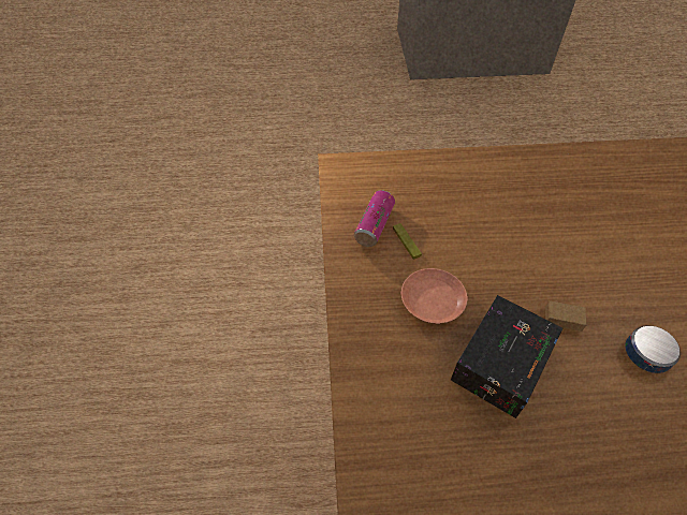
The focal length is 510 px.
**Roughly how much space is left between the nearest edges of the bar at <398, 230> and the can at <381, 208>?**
18 millimeters

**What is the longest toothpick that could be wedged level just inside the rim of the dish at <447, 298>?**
127 millimeters

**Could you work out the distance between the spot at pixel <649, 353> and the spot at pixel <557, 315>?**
165 millimeters

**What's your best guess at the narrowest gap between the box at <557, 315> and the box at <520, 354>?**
41 millimeters

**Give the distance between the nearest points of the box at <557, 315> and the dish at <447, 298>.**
155 millimeters

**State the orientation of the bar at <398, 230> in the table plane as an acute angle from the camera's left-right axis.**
66°

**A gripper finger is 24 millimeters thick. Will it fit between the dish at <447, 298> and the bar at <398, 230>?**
Yes

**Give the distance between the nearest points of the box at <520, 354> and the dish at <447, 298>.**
43 millimeters

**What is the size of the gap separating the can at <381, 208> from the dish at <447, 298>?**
106 millimeters

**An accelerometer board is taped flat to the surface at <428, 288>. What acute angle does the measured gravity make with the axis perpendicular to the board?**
0°

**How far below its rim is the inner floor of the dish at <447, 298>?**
15 millimeters

